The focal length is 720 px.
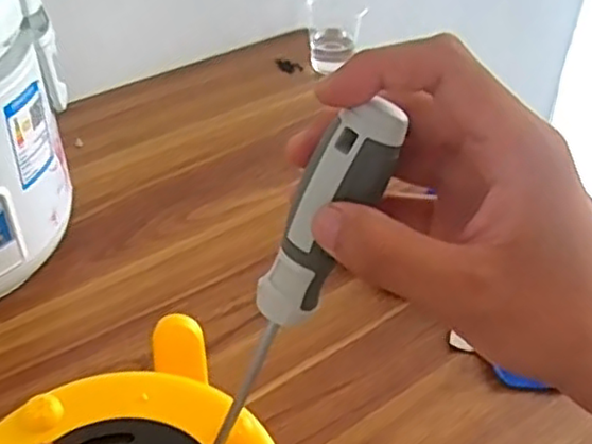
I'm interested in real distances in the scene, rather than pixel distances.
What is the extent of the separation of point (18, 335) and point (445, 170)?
0.381 meters

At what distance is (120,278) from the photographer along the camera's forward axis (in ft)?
1.874

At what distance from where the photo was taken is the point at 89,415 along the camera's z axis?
1.106ft

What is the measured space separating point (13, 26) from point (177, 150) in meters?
0.261

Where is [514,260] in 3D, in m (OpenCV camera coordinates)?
(0.067, 0.012, 0.220)

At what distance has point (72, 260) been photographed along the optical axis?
1.915ft

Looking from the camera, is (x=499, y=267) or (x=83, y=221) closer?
(x=499, y=267)

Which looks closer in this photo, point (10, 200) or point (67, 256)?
point (10, 200)

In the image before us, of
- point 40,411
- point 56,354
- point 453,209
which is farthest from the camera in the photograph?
point 56,354

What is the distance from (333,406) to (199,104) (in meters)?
0.424

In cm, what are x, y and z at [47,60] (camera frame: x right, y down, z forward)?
(-17.8, -11.6, 51.5)

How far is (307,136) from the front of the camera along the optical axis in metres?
0.254

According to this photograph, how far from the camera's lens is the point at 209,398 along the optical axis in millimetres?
346

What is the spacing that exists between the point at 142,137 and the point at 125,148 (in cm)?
2.6

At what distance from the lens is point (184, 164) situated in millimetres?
699

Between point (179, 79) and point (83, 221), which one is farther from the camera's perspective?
point (179, 79)

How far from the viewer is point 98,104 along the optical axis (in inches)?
30.88

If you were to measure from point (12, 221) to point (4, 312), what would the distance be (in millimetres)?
85

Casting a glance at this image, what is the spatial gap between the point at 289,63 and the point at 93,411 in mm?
591

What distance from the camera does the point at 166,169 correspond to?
2.267 ft

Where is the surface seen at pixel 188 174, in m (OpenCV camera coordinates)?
(-0.103, -0.045, 0.685)

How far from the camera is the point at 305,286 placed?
0.838ft

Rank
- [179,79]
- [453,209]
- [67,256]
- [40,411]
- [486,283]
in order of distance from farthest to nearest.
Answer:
[179,79], [67,256], [40,411], [453,209], [486,283]
